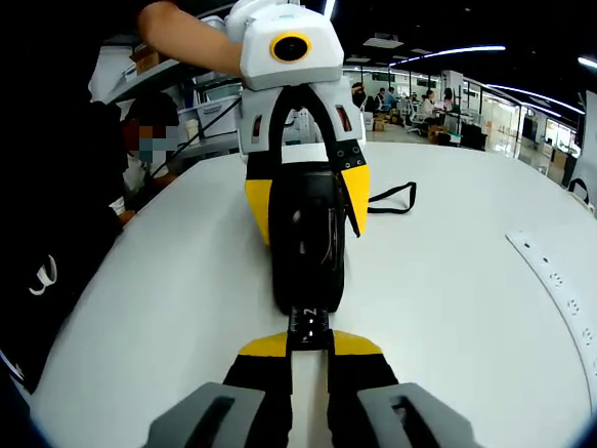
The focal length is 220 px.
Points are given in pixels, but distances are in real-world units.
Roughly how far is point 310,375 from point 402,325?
68 millimetres

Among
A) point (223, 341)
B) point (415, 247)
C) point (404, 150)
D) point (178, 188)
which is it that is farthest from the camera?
point (404, 150)

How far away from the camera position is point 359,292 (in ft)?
0.489

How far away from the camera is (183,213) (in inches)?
11.43

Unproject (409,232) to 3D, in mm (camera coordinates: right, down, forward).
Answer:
(113, 8, 201)

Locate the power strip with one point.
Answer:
[569, 295]

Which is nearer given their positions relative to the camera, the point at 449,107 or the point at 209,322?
the point at 209,322

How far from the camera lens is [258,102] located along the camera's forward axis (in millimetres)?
150

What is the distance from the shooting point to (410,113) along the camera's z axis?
4.119 m

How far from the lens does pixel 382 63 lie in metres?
4.410

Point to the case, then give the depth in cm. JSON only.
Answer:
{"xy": [307, 234], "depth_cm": 11.6}

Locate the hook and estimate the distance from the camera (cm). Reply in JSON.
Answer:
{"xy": [308, 321], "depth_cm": 11.8}

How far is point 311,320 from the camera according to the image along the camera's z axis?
118 millimetres

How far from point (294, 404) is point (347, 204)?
13.2cm

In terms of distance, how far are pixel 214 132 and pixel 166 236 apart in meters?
1.195

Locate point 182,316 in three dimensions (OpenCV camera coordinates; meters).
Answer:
(-0.093, 0.072, 0.143)

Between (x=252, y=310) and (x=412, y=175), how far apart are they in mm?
321

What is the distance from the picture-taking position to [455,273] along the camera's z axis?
5.76 inches

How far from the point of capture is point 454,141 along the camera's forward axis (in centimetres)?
315.9

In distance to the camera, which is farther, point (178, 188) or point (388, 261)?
point (178, 188)
